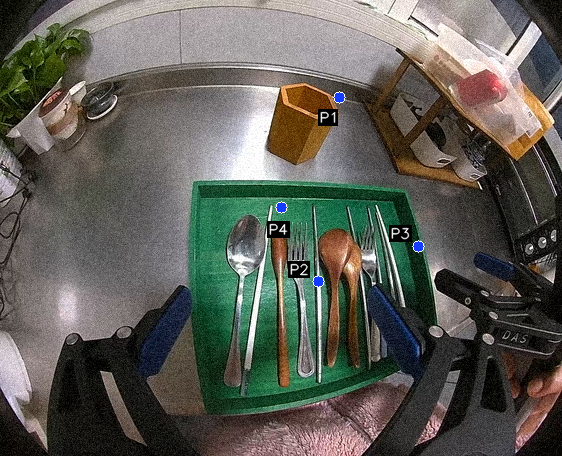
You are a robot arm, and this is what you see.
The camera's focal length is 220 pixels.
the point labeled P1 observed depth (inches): 17.6
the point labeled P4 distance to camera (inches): 11.2
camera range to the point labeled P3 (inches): 11.2
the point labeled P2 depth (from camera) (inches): 10.0
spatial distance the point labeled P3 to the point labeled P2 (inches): 6.8
